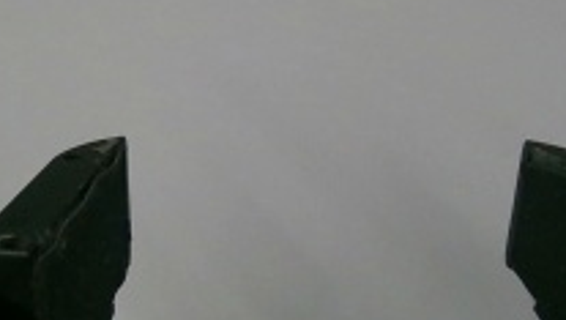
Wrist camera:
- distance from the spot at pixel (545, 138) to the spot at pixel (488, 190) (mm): 33
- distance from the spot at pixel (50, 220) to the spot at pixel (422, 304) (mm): 136
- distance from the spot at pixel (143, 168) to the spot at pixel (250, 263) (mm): 58
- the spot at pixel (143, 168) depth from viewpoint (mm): 223
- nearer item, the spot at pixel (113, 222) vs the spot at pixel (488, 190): spot at pixel (113, 222)
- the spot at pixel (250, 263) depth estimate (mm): 196
